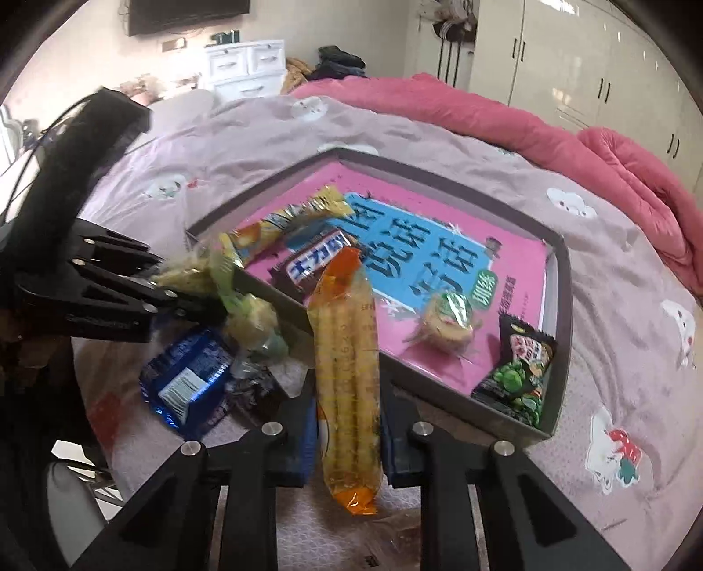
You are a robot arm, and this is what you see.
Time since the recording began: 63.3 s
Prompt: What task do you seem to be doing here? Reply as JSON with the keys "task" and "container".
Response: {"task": "moving wrapped snacks into or out of a box", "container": "shallow grey-rimmed box"}

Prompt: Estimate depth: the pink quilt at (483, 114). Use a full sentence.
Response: The pink quilt at (483, 114) has a depth from the camera of 48.2 cm.

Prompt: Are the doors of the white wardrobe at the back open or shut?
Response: They look shut.

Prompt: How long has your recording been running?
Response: 63.3 seconds

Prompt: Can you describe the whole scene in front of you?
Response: You are looking at a bed with a pale patterned cover, where a shallow box with a pink and blue printed base holds several wrapped snacks. More snacks are outside the box, and a long yellow one in clear wrapping is at your black gripper, with another black gripper on the left. Behind the bed are a bunched pink quilt, white cupboards and a small set of white drawers.

